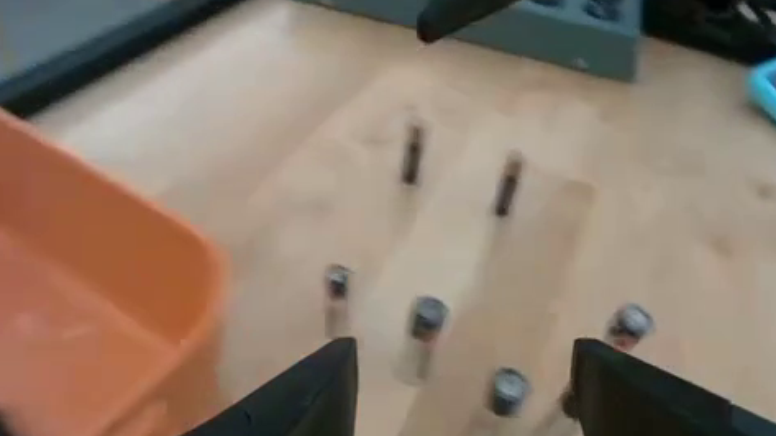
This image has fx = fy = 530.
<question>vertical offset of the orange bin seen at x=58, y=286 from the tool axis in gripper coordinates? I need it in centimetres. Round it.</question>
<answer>The gripper should go 4 centimetres down.</answer>
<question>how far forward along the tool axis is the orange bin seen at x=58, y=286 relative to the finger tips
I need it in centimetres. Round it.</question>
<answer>14 centimetres in the pointing direction.</answer>
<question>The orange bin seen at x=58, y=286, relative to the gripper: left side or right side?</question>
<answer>Confirmed: left.</answer>
